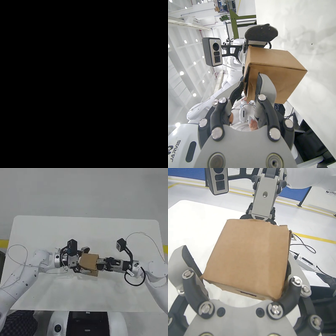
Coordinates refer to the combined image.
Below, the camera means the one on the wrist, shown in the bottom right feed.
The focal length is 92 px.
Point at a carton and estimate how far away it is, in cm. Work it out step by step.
Pixel: (248, 260)
Opposite edges: (213, 248), (287, 266)
Apparent size = √((287 − 213)² + (266 − 248)²) = 76 px
True size ≈ 7.5 cm
Depth = focal length × true size ÷ apparent size = 92 × 7.5 ÷ 76 = 9.1 cm
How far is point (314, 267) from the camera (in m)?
1.110
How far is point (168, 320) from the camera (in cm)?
5.8
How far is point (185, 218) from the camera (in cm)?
41.0
